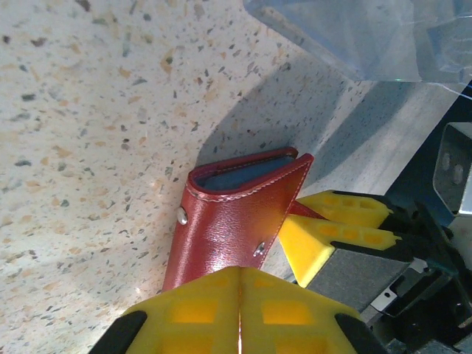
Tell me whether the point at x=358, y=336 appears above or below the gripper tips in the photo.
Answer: Below.
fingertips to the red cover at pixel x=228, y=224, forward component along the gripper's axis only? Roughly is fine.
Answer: 27 mm.
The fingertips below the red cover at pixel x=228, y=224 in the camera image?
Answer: Yes.
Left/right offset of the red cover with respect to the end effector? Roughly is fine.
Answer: Left 5 mm.
